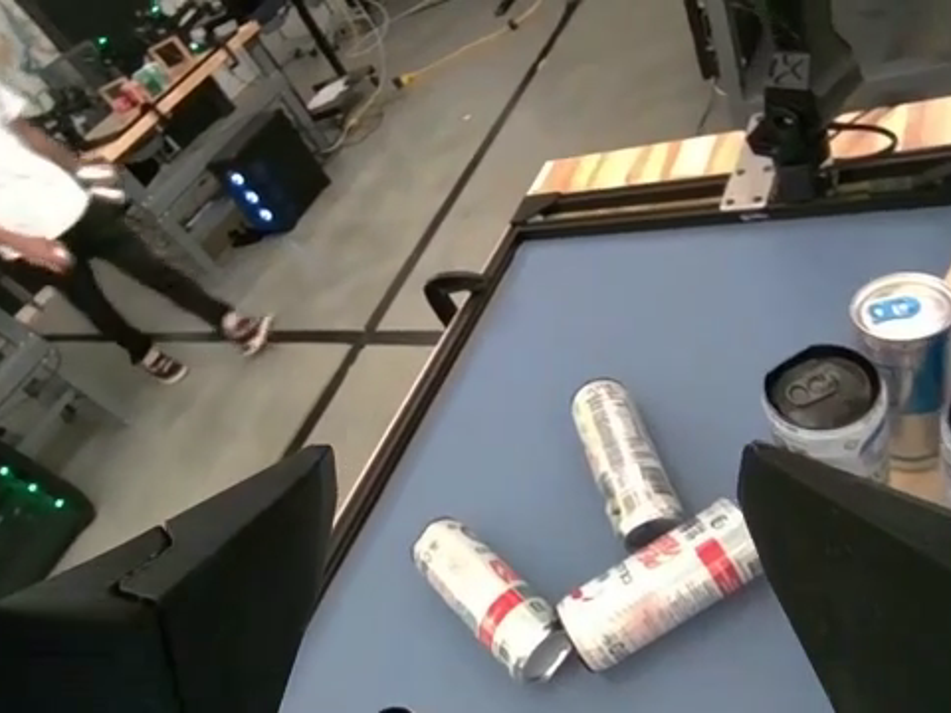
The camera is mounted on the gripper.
Operator: For a grab at the centre of this view, which way should the robot correct to get the black lid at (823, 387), left or right?
Robot: Right
Operator: Which direction, right or left, would you tug the black lid to get it nearer the middle of the image?
Robot: Left
